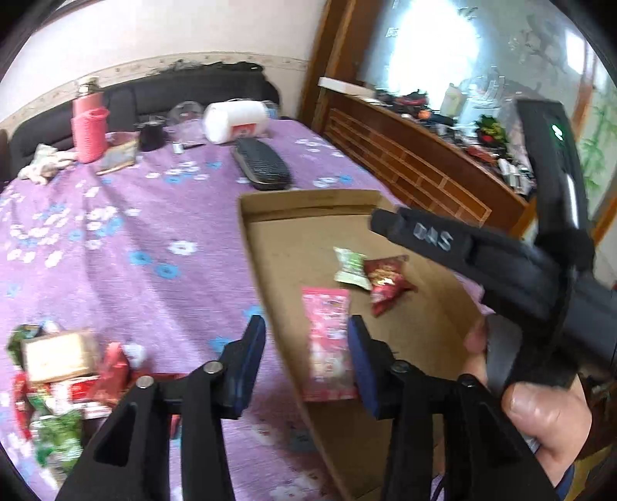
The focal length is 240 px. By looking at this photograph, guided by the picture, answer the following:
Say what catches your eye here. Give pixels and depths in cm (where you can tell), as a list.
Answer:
- pink-sleeved bottle (89, 127)
- long pink packet (328, 331): 17.3 cm
- black case (262, 167): 30.6 cm
- shallow cardboard box (308, 200): 28.2 cm
- wooden sideboard (424, 162): 77.7 cm
- dark red packet (386, 283): 21.4 cm

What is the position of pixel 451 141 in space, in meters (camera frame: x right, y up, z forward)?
(0.548, 0.447, 0.695)

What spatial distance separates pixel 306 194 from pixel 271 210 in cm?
4.6

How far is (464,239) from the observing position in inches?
2.83

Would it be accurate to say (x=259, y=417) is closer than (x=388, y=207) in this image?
Yes

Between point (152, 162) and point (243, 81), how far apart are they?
1196 mm

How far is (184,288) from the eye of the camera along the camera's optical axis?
19.1 centimetres

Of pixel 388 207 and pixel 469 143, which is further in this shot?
pixel 469 143

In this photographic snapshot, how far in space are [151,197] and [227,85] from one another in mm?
1269

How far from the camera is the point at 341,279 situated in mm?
218

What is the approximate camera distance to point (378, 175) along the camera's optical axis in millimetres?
980

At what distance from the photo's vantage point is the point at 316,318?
0.18m

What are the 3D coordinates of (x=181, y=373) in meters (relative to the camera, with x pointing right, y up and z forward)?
(-0.093, -0.084, 0.143)

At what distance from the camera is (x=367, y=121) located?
94.1 centimetres

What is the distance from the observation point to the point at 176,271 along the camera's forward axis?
20.1 centimetres

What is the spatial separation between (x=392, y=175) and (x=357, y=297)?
854 millimetres

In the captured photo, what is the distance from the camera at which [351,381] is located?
15.6cm

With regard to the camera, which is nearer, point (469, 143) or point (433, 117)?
point (469, 143)
